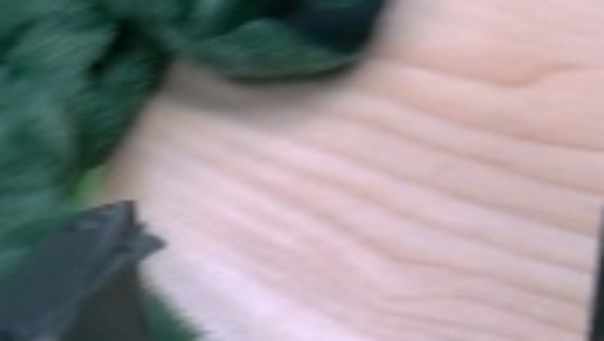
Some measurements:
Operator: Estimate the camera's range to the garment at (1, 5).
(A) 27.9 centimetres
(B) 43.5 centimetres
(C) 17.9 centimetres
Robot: (C) 17.9 centimetres
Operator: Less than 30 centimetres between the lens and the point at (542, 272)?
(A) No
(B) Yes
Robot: (B) Yes
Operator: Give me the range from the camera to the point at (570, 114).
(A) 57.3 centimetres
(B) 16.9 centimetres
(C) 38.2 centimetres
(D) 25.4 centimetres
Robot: (B) 16.9 centimetres
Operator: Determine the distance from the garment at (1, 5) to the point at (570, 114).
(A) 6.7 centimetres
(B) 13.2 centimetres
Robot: (B) 13.2 centimetres
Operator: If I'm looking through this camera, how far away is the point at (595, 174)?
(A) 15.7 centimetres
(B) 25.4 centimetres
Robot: (A) 15.7 centimetres
